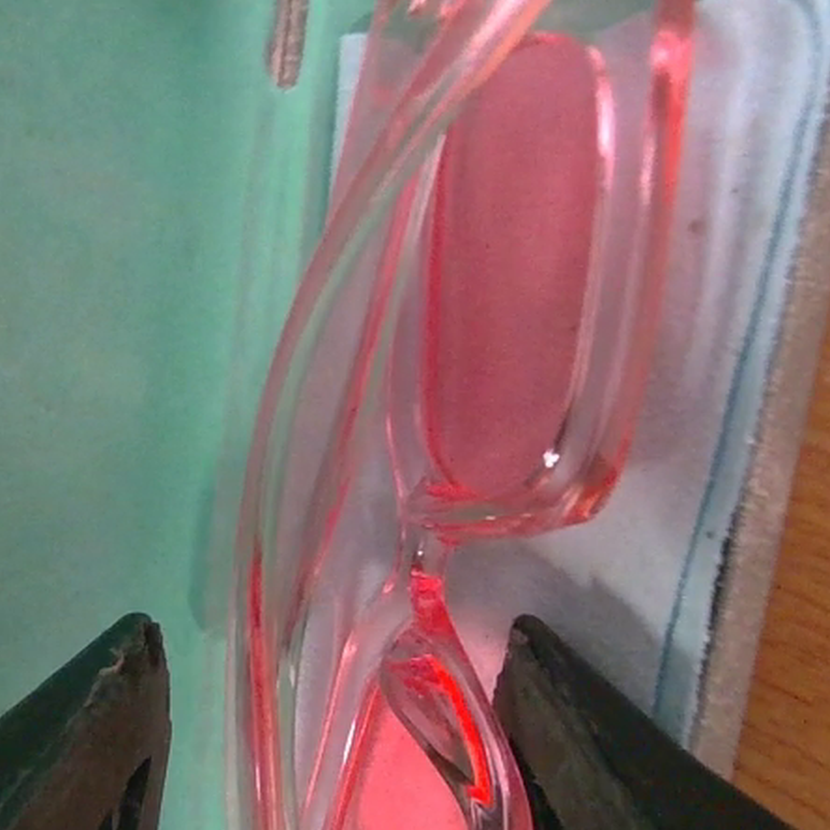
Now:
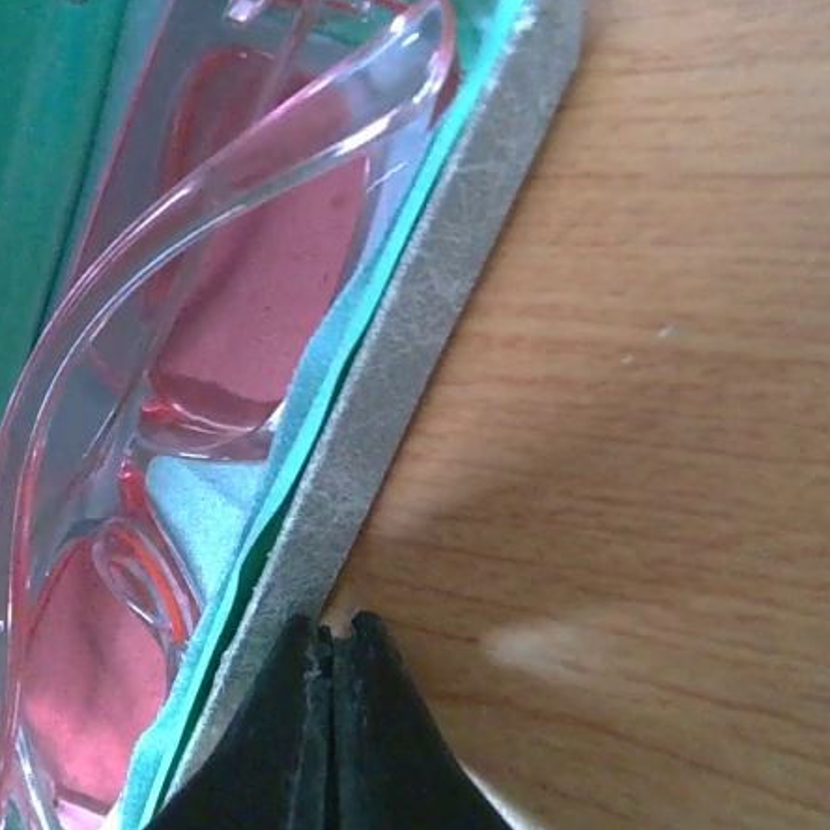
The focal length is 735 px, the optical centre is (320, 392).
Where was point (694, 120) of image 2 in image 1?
out of view
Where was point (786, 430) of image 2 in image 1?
out of view
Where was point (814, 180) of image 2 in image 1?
out of view
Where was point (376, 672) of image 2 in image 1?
on the gripper
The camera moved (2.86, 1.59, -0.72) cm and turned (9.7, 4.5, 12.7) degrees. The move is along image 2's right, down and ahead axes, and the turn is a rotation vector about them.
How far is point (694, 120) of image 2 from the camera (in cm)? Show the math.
In image 1: out of view, so can't triangulate
Estimated depth ≈ 7.4 cm
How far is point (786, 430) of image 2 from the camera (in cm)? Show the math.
In image 1: out of view, so can't triangulate
Estimated depth ≈ 7.0 cm
